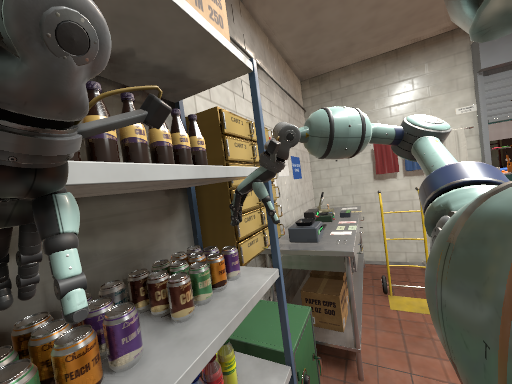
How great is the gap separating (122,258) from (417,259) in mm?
3679

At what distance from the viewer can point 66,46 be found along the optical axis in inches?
4.79

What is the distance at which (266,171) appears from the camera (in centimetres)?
50.7

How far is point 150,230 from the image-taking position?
2.983ft

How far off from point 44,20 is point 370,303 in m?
2.84

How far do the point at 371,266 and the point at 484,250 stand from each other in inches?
139.72

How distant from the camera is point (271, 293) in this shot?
5.592 ft

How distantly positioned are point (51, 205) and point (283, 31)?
2831 mm

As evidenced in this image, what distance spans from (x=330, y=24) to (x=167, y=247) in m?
2.74

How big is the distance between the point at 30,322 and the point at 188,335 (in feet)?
1.11

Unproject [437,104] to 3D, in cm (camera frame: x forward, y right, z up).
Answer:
(285.0, 237.3, 114.4)

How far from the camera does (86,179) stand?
317 mm

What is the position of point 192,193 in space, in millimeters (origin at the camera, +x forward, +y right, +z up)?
(1084, -316, -7)

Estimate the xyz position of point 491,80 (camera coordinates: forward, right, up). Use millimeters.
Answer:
(2566, 2772, 1313)

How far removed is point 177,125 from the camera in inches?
28.89

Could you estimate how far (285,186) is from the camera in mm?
2451

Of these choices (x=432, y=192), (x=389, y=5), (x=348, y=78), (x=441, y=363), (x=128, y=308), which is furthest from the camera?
(x=348, y=78)

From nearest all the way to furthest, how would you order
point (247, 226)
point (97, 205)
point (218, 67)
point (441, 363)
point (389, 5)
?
1. point (97, 205)
2. point (218, 67)
3. point (247, 226)
4. point (441, 363)
5. point (389, 5)

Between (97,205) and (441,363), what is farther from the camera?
(441,363)

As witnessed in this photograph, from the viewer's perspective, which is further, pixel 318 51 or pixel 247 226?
pixel 318 51

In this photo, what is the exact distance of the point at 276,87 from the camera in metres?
2.52

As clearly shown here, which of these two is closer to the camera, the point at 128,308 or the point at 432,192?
the point at 432,192

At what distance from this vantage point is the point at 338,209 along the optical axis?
121.22 inches
